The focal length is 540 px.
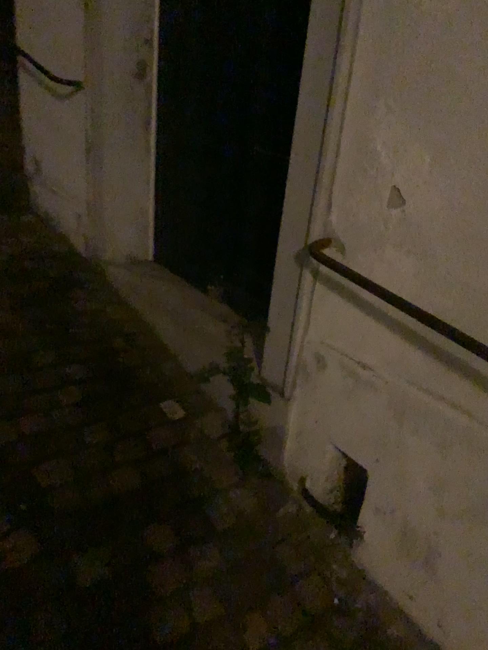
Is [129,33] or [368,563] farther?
[129,33]

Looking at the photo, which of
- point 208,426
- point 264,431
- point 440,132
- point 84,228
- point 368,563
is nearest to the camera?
point 440,132

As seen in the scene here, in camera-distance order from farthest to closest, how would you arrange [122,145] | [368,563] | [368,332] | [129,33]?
[122,145], [129,33], [368,563], [368,332]

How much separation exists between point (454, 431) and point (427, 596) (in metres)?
0.43

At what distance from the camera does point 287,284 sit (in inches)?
58.5

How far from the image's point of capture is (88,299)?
2.30m

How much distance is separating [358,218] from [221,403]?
0.85 m

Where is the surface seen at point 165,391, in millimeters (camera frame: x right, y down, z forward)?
(-273, 257, 1907)

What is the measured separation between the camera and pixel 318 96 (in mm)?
1251

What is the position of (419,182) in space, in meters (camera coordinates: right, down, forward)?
(0.37, -0.28, 1.14)

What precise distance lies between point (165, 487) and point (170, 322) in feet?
2.15

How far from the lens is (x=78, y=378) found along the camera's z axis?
6.13 ft

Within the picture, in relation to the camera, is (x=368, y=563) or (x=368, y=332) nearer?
(x=368, y=332)

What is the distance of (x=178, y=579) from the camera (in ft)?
4.37

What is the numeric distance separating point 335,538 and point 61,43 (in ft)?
7.42

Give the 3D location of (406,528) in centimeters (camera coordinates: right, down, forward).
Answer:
(39, 51, 131)

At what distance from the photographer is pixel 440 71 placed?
3.46 feet

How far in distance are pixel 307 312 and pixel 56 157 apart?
1799mm

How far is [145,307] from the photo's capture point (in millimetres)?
2154

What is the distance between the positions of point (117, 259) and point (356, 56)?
1550 mm

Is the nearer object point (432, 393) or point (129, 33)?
point (432, 393)

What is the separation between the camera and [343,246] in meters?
1.33

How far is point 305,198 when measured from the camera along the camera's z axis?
4.49 ft
